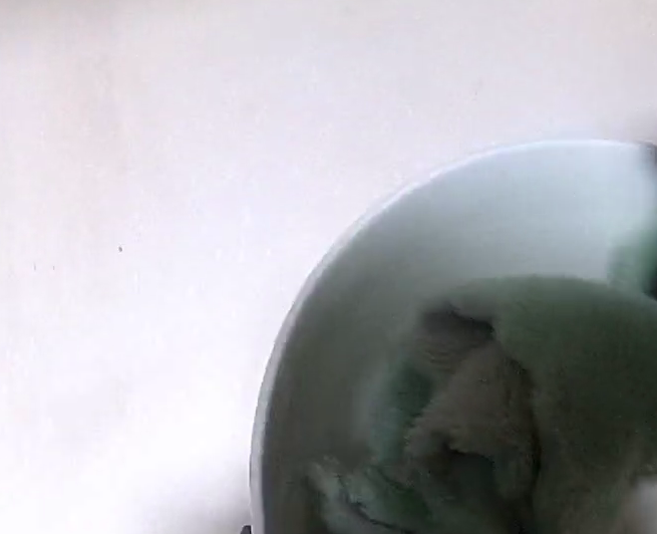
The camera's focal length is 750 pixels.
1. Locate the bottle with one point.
I don't see a bottle.
2. Find the depth of the counter near [152, 118]. Answer in centimetres.
It's 25.6 cm away.
